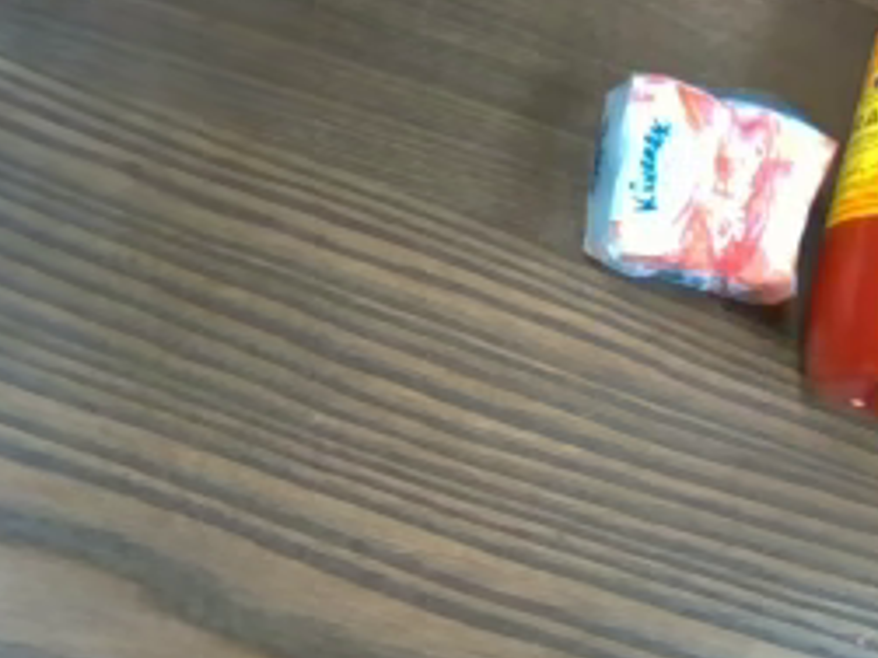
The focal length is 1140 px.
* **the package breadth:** 0.066 meters
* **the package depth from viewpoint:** 0.335 meters
